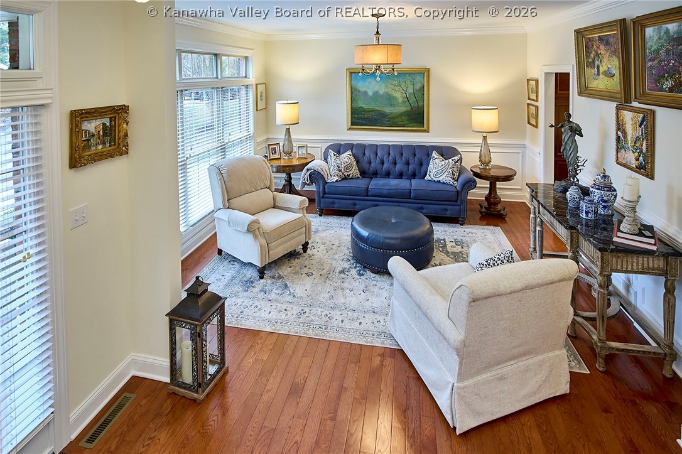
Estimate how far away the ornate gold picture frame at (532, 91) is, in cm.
452.3
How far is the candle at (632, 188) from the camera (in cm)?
215.0
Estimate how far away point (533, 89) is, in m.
4.506
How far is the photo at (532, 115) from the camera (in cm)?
460.0
